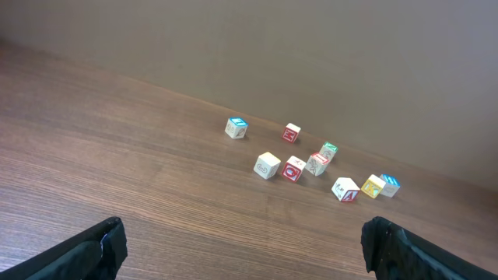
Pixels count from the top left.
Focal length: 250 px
With the photo rotated by one half turn, is the shell-and-W cube at (236, 128) to the right or left of the yellow-faced cube at (374, 185)?
Answer: right
If a strip of tape covers one side edge of the picture far enough to hide the yellow-faced cube at (374, 185) but not the shell-and-W cube at (236, 128), which edge is it on: right or left?
Answer: right
Suppose the picture is drawn on a screen starting at its top row. Which shows up first, the yellow-faced cube at (374, 185) or the shell-and-W cube at (236, 128)?
Answer: the shell-and-W cube
